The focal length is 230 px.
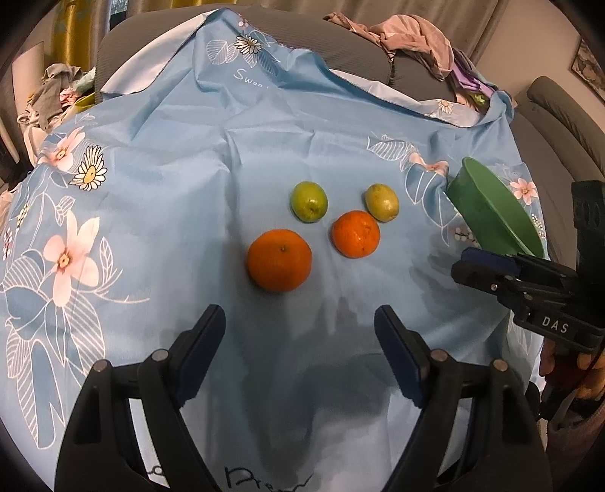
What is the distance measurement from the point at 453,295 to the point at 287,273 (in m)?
0.184

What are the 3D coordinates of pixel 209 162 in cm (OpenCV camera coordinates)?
(-8.4, -7.6, 18.5)

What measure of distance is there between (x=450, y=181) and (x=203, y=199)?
32.1 centimetres

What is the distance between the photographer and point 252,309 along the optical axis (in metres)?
0.152

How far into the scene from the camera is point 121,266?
0.142 meters

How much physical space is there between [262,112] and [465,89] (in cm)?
72.2

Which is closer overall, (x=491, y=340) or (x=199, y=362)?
(x=199, y=362)

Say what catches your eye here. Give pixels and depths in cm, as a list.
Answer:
- blue floral cloth (159, 159): 18.2 cm

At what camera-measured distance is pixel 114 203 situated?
0.537 feet

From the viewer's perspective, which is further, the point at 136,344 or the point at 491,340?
the point at 491,340

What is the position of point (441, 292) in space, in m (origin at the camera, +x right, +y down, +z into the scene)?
(0.144, 0.047, 0.209)

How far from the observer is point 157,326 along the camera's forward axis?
130 millimetres

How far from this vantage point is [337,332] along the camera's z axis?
6.44 inches

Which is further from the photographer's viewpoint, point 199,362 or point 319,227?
point 319,227

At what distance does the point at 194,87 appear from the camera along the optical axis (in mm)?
313

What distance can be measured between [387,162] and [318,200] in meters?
0.173

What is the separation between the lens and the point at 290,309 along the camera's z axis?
16.4cm

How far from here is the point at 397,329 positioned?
88 mm
